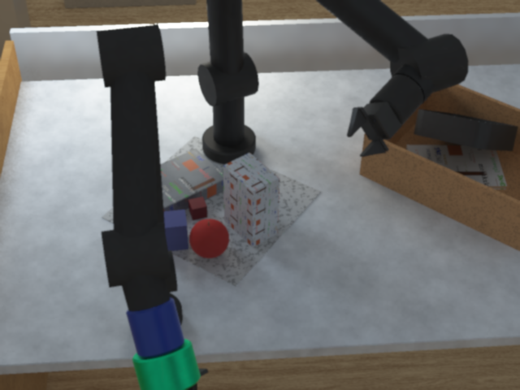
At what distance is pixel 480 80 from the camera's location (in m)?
2.277

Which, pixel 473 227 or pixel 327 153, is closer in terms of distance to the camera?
pixel 473 227

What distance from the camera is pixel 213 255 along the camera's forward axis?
69.18 inches

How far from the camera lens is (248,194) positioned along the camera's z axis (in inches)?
67.98

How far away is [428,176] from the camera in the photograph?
73.31 inches

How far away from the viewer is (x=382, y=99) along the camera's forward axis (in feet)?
4.924

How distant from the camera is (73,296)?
1711mm

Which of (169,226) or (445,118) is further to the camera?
(445,118)

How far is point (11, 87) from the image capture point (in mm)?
2130

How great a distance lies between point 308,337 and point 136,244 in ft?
2.002

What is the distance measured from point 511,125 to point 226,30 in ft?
2.315

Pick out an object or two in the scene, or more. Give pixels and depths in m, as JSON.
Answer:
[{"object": "bin", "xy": [465, 130], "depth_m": 1.871}, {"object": "box", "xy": [251, 199], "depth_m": 1.724}]

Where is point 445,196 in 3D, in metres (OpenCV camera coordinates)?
(0.402, 0.003, 1.863)

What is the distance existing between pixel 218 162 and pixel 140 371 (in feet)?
2.993

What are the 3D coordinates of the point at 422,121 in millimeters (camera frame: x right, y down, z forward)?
(366, -165, 1934)

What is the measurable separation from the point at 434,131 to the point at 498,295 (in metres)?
0.403

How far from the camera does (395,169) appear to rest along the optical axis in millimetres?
1912

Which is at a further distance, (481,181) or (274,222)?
(481,181)
